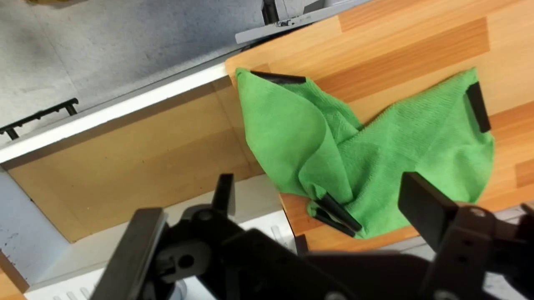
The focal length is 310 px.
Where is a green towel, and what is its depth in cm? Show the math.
Location: (323, 154)
Edge pixels: (253, 153), (493, 153)
Apparent size = 493 - 253 = 240 px
Physical size ≈ 23.1 cm
Depth = focal length · physical size / apparent size = 310 · 23.1 / 240 = 29.8 cm
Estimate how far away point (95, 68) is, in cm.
84.2
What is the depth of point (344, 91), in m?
0.29
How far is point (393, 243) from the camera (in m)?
0.34
